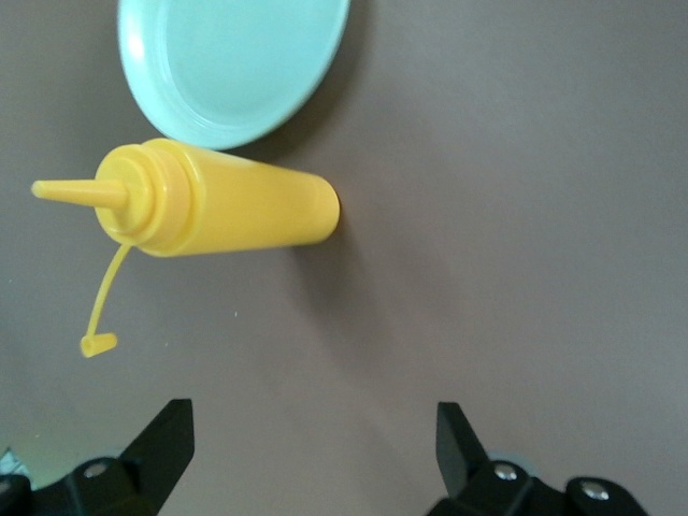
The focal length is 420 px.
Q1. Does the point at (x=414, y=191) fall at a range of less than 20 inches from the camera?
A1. yes

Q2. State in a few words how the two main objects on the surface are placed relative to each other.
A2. The yellow squeeze bottle is next to the turquoise plate.

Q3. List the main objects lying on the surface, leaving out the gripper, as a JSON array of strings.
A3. ["yellow squeeze bottle with a tethered cap", "light turquoise plate"]

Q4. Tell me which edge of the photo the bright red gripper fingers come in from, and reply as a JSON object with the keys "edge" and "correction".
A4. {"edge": "bottom", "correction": "The gripper fingers are black, not bright red."}

